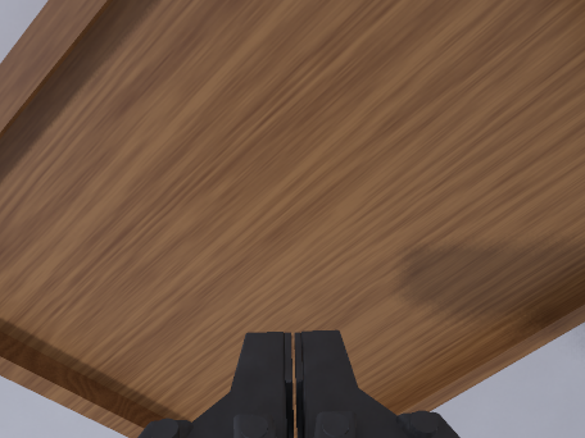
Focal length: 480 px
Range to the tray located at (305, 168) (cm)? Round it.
The camera is 13 centimeters from the tray located at (305, 168).
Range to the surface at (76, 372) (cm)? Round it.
The camera is 16 centimeters from the surface at (76, 372).
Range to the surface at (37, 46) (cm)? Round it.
The camera is 10 centimeters from the surface at (37, 46).
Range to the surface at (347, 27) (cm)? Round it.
The camera is 11 centimeters from the surface at (347, 27).
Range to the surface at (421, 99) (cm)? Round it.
The camera is 12 centimeters from the surface at (421, 99).
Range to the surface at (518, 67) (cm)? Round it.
The camera is 12 centimeters from the surface at (518, 67).
